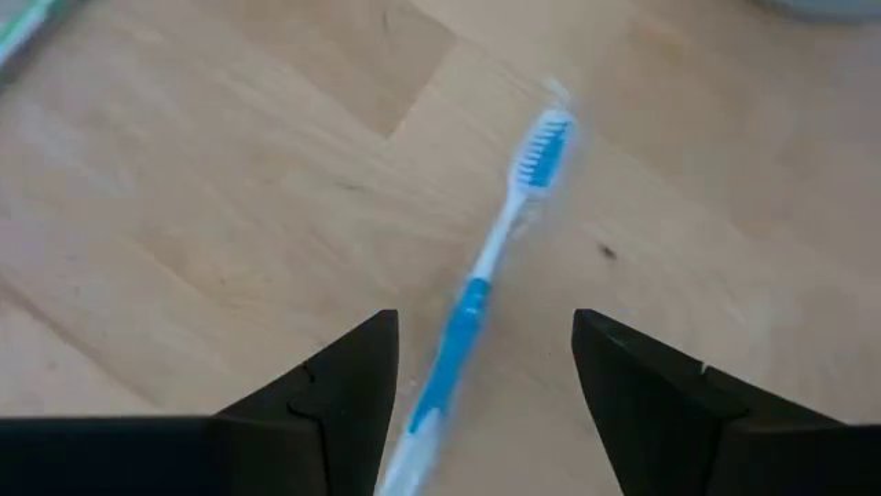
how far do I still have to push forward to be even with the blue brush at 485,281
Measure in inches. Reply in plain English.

About 2.2 inches.

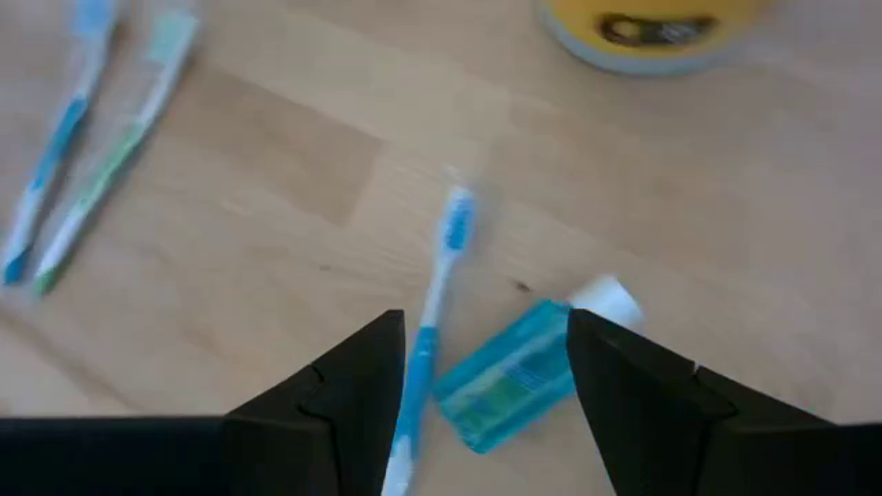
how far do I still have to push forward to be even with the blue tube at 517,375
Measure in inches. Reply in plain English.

About 2.4 inches.

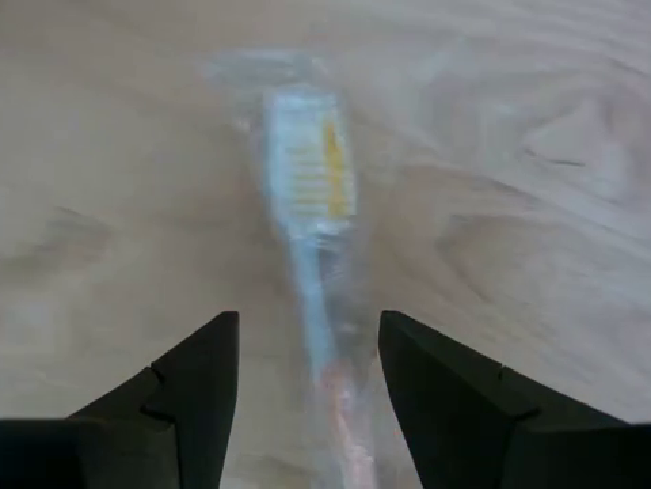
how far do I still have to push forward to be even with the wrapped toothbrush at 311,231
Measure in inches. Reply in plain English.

About 0.5 inches.

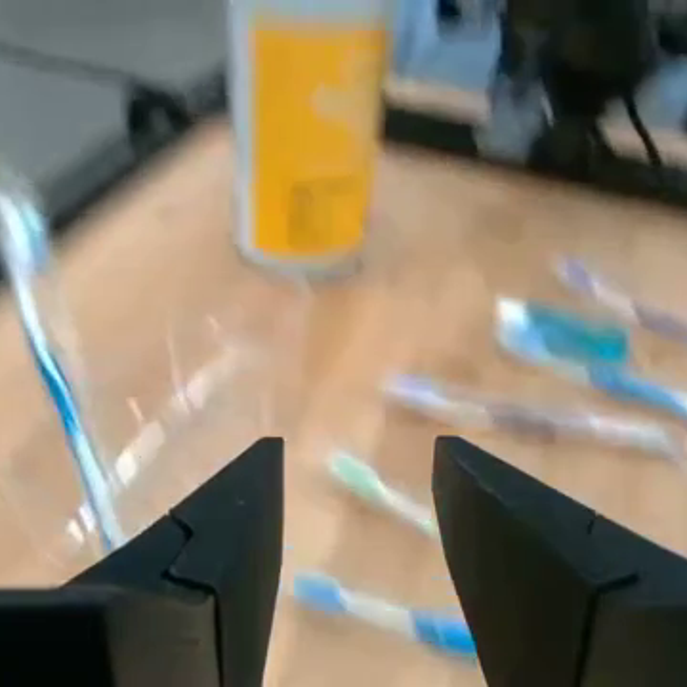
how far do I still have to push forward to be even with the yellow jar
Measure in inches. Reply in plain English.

About 12.7 inches.

